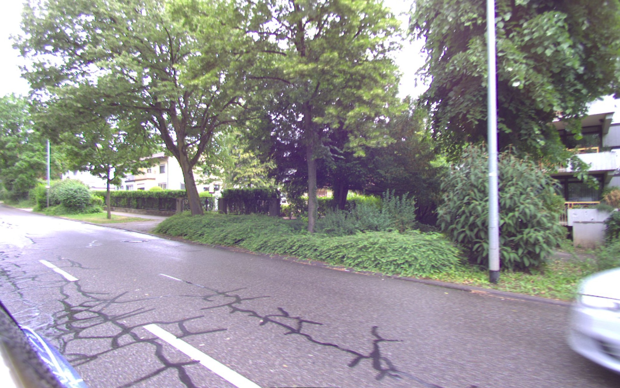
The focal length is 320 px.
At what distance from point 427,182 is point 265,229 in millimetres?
7751

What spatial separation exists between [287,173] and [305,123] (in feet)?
18.3

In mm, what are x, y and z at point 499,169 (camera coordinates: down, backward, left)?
(-425, -6037, -3644)

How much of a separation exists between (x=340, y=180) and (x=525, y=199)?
29.7 feet

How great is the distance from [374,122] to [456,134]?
6595mm

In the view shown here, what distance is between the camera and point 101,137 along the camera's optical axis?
1612 centimetres

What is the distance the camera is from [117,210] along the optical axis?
1149 inches

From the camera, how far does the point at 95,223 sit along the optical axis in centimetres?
1932

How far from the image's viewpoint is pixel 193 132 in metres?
15.4

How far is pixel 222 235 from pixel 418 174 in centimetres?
849

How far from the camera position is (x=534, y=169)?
6724 millimetres

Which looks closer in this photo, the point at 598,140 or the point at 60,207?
the point at 598,140

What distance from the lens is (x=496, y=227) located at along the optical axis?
6.00 metres

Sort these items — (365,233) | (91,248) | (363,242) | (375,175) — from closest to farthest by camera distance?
(363,242) → (365,233) → (91,248) → (375,175)

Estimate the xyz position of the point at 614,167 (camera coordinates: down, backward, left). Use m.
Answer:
(-1.19, -15.67, -15.07)

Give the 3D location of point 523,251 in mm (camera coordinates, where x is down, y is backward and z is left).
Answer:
(1157, -6574, -4466)

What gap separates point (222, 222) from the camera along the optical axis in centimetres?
1226

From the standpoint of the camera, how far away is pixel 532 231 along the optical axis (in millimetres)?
6439

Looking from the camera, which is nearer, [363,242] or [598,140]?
[363,242]

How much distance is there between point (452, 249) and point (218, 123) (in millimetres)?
11034

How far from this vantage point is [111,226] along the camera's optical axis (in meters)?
17.3

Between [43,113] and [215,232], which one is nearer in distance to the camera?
[215,232]

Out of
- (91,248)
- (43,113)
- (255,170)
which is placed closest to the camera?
(91,248)
